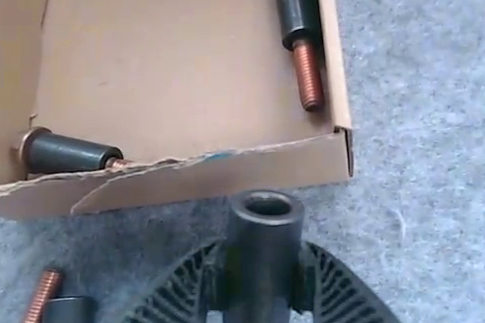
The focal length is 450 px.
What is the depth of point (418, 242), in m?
0.168
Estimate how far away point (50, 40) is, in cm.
22.7
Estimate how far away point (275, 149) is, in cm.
13.7
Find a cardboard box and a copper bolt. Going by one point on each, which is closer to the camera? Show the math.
Cardboard box: pixel (131, 40), depth ≈ 22.0 cm
Copper bolt: pixel (308, 75), depth ≈ 18.5 cm
Depths: 18.5 < 22.0
Answer: copper bolt
